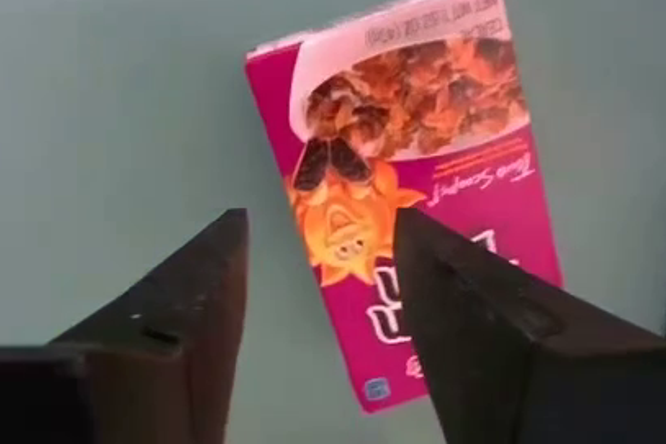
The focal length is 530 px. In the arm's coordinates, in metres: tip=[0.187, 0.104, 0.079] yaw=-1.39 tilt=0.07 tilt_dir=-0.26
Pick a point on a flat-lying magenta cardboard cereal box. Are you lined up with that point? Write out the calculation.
Flat-lying magenta cardboard cereal box: at (419, 166)
Where the gripper would land: (315, 173)
Gap right in the image ≈ 0.029 m
Gap up in the image ≈ 0.002 m
Image right, in the arm's axes = (cos(yaw), sin(yaw)) = (cos(-1.39), sin(-1.39)) = (0.180, -0.984)
Image up, in the arm's axes = (-sin(yaw), cos(yaw)) = (0.984, 0.180)
Move = gap right × image right + gap up × image up = 0.029 × (0.180, -0.984) + 0.002 × (0.984, 0.180) = (0.007, -0.028) m
Target = tip + move = (0.187, 0.104) + (0.007, -0.028) = (0.194, 0.076) m
Length of the move = √(0.007² + (-0.028)²) = 0.029 m
Lined up (within 0.02 m)? 0.029 ≥ 0.02, so no
